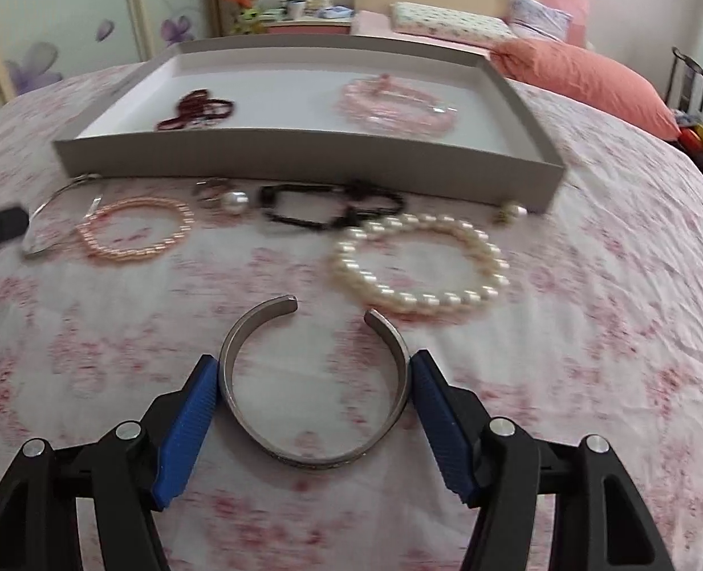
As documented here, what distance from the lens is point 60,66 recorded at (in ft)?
2.280

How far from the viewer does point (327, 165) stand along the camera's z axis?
0.173m

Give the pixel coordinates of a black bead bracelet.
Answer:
(327, 204)

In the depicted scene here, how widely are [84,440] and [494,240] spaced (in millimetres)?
208

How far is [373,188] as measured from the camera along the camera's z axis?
0.180m

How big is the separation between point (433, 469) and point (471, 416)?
3.6 cm

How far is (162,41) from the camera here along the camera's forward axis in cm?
120.8

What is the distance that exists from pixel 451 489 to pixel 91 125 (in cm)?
30.8

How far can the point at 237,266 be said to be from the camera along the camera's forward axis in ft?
0.493

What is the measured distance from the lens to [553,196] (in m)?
0.174

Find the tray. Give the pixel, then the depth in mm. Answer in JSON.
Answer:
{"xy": [305, 159], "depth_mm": 171}

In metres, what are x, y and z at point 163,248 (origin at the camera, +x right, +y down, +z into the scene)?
(-0.091, -0.017, 0.154)

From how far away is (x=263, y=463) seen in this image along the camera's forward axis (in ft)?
0.341

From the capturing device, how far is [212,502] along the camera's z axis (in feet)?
0.307

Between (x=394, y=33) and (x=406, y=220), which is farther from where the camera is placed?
(x=394, y=33)

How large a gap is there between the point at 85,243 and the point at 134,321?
0.230ft

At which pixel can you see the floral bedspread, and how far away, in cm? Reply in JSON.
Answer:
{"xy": [602, 333], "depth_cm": 14.1}

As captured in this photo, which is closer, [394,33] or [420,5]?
[394,33]

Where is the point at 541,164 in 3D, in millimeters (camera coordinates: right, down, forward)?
(102, -62, 158)

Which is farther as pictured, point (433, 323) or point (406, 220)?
point (406, 220)

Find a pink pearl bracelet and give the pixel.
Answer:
[135, 234]

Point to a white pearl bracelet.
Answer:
(422,263)
